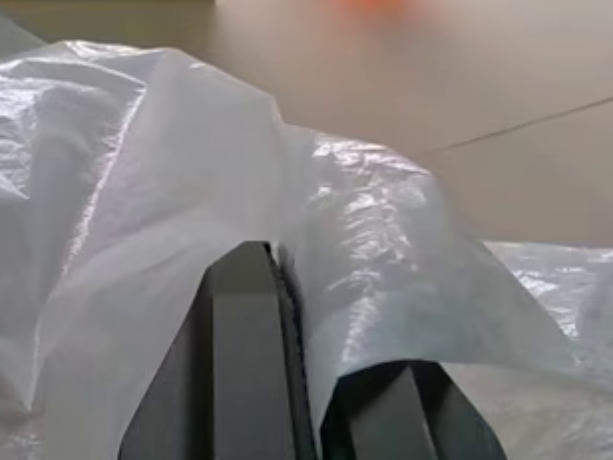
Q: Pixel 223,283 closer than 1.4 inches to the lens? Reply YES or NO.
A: NO.
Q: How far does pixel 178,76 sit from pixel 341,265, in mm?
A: 63 millimetres.
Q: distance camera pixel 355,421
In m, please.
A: 0.067 metres.
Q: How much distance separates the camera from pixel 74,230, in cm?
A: 11.9 centimetres.
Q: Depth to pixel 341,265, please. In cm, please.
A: 8.2 centimetres.
